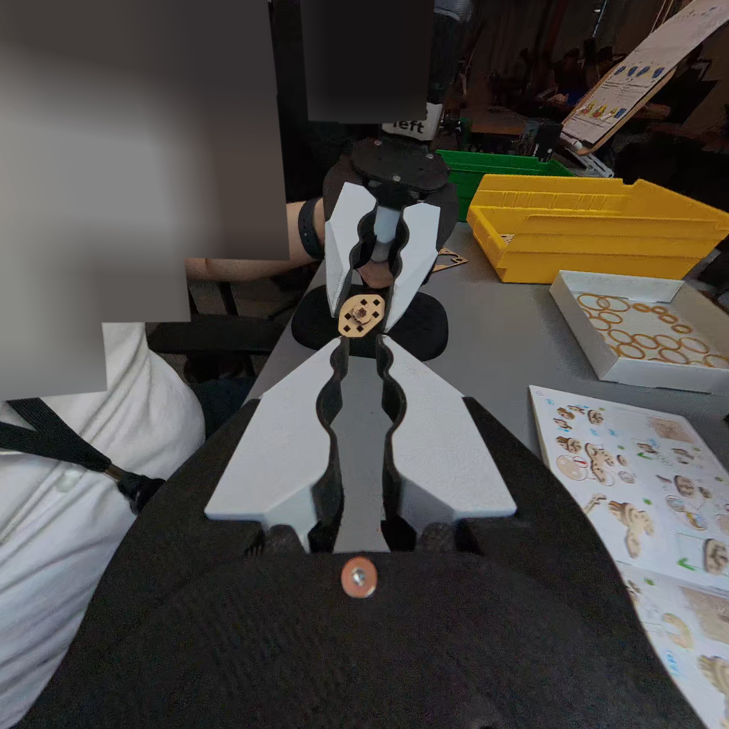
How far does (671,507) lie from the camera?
220 mm

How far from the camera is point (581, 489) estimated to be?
228mm

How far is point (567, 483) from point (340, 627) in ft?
0.814

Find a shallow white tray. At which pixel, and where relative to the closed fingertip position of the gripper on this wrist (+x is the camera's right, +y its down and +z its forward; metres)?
[615,371], offset (0.259, 0.020, 0.160)

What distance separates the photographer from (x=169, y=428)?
0.303m

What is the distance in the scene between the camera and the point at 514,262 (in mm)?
439

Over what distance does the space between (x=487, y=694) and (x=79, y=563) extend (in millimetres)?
310

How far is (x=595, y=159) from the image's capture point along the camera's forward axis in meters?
0.953

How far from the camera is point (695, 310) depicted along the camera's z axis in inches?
15.77

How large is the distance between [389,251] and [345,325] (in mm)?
105

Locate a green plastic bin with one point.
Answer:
[501, 168]

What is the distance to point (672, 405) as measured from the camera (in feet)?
1.001

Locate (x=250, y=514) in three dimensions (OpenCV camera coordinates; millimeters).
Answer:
(-24, 31, 64)

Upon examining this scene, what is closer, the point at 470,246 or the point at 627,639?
the point at 627,639

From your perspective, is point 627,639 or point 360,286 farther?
point 360,286

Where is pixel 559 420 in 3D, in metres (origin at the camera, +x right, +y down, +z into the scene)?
(0.179, 0.051, 0.280)

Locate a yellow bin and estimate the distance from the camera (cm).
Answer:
(599, 232), 40.5 cm

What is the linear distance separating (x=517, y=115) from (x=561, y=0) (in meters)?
4.865

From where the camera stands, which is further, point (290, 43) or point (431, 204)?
point (290, 43)

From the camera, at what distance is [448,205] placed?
214 millimetres
